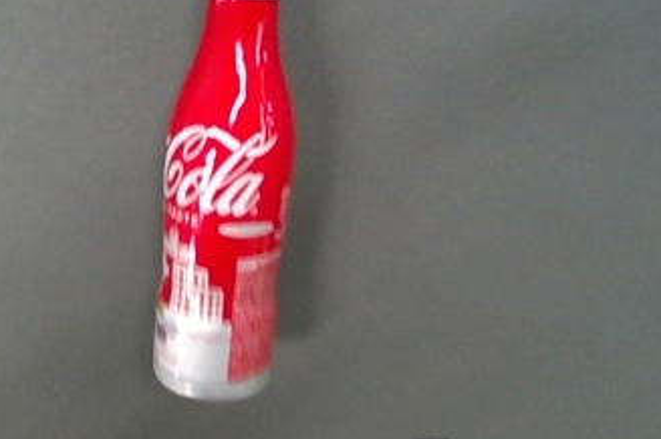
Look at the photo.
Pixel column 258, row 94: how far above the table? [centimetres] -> It's 5 cm up.
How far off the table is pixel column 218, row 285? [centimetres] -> Its height is 6 cm.
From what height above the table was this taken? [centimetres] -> The camera is at 34 cm.
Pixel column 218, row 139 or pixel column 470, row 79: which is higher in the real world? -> Pixel column 218, row 139 is higher.
